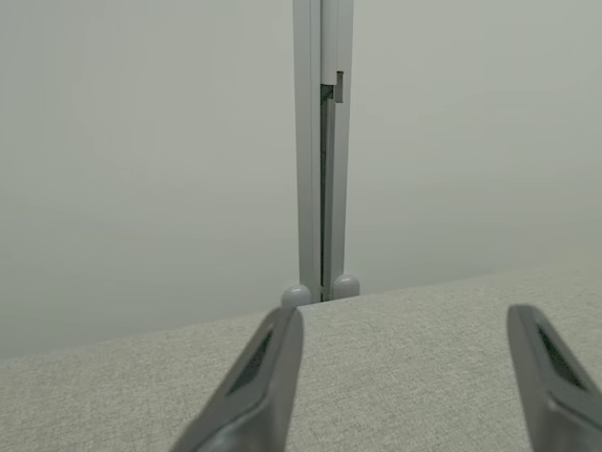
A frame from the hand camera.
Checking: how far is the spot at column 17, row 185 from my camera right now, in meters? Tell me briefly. Roughly 0.543 metres from the viewpoint.
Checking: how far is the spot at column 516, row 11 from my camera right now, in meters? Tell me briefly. Roughly 0.634 metres from the viewpoint.
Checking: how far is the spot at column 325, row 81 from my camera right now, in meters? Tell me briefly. Roughly 0.608 metres from the viewpoint.
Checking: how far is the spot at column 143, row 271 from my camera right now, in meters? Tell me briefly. Roughly 0.609 metres from the viewpoint.
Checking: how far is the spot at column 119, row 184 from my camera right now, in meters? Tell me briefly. Roughly 0.570 metres from the viewpoint.
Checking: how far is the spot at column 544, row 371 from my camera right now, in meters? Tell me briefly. Roughly 0.076 metres from the viewpoint.
